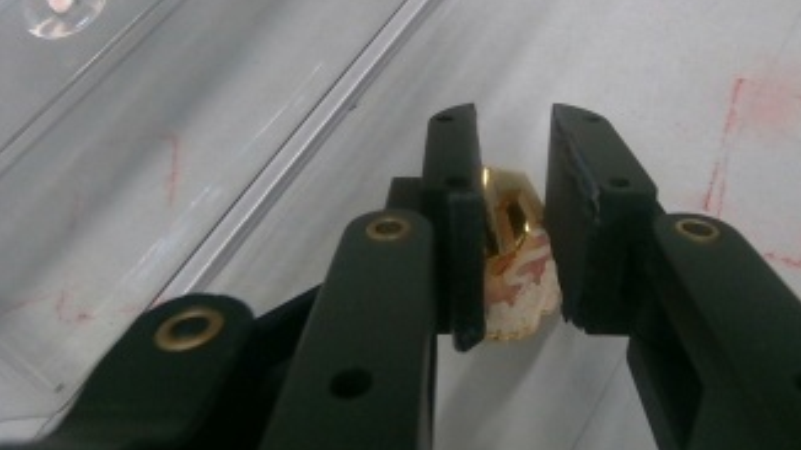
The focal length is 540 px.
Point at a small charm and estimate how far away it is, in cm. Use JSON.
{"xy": [522, 286], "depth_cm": 10.2}
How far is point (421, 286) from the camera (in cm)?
6.9
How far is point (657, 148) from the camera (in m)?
0.128
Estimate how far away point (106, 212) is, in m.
0.125
